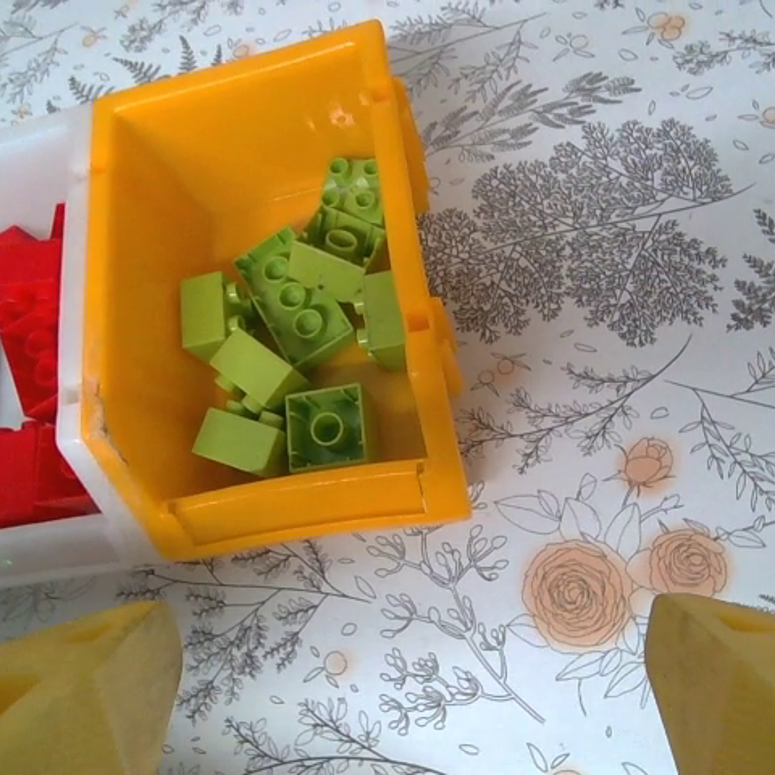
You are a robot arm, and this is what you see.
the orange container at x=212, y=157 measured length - 18.0 cm
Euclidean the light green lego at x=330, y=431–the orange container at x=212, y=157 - 13.1 cm
